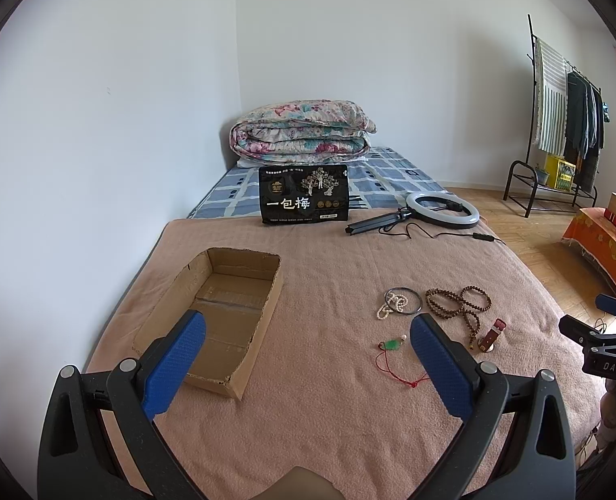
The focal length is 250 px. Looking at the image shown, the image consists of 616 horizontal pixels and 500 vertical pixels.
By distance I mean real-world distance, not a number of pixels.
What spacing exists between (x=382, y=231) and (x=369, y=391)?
0.429 metres

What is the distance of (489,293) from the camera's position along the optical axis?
40.5 cm

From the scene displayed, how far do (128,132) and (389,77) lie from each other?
1619 mm

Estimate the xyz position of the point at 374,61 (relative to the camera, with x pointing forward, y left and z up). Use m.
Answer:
(1.276, -0.455, 1.268)

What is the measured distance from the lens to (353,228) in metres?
0.604

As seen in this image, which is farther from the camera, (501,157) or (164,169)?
(501,157)

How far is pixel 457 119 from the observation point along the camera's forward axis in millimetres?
1477

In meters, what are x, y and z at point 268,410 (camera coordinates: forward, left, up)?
(0.271, 0.050, -0.208)

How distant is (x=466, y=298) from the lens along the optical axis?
405mm

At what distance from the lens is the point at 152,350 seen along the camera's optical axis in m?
0.077

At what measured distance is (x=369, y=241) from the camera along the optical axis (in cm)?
58.5

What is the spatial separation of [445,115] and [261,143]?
1401 millimetres

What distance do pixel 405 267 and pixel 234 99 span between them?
1.396 meters

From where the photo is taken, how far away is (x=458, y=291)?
1.386ft

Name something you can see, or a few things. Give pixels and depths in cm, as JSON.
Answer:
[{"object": "pendant", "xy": [393, 345], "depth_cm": 34.4}, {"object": "empty cardboard box", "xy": [220, 315], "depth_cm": 40.0}]

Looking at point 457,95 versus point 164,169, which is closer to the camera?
point 164,169

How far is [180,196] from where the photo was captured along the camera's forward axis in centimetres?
74.9

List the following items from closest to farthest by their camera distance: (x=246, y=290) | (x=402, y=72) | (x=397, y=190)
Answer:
(x=246, y=290) → (x=397, y=190) → (x=402, y=72)
